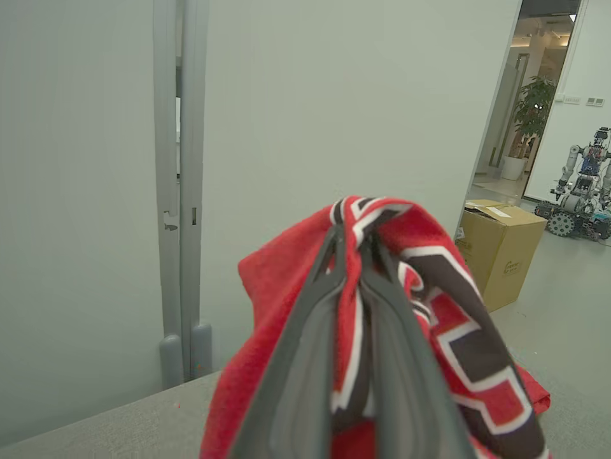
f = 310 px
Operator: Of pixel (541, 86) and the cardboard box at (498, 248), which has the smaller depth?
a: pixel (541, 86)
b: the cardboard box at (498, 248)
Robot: b
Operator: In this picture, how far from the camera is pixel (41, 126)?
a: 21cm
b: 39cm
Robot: b
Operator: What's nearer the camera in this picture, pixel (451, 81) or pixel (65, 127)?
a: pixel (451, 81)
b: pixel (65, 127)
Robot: b
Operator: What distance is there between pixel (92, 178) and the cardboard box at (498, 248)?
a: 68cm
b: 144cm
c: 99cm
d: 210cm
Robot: c
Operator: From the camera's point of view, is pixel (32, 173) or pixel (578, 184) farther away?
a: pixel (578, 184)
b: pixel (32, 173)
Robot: a
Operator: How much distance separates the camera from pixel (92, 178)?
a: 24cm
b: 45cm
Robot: b
